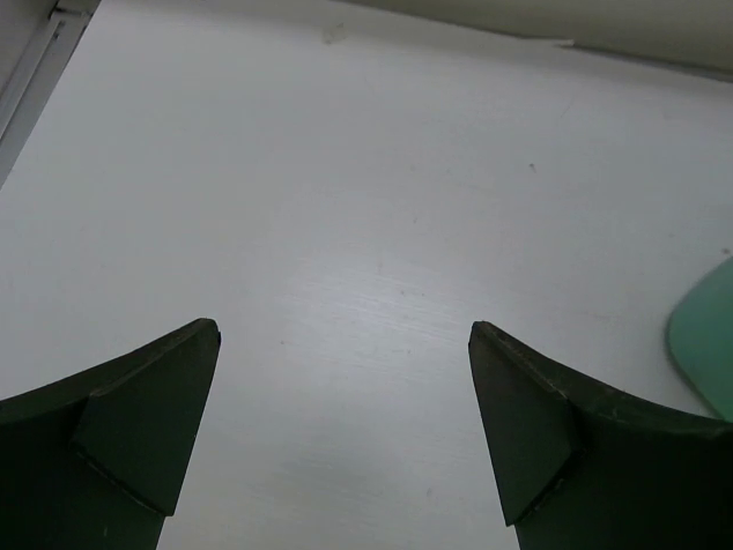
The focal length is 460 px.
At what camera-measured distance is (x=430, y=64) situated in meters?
0.501

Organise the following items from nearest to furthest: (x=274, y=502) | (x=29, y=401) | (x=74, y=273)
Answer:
(x=29, y=401) → (x=274, y=502) → (x=74, y=273)

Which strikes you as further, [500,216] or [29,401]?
[500,216]

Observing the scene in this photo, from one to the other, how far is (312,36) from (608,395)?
51.9 cm

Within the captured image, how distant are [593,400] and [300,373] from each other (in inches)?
12.82

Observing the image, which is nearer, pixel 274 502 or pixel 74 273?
pixel 274 502

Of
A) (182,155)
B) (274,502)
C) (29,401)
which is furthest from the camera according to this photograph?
(182,155)

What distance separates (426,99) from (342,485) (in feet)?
1.264

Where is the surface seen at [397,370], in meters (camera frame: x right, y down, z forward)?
(0.026, 0.082, 0.392)

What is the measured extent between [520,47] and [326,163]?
0.268m

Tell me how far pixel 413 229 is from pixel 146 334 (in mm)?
259

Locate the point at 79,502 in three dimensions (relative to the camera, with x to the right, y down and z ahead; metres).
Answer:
(-0.050, 0.040, 0.077)

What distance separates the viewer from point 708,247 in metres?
0.447

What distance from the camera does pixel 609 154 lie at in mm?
476

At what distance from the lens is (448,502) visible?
1.181 ft

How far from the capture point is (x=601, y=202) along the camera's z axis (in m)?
0.457

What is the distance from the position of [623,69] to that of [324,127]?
34.6 cm

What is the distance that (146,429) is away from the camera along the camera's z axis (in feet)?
0.333

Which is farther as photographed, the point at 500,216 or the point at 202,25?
the point at 202,25

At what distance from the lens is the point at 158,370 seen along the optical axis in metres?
0.107

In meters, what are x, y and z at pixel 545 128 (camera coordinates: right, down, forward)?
(0.188, -0.154, 0.481)

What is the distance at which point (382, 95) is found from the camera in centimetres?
48.3

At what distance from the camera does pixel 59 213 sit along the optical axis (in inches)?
16.54
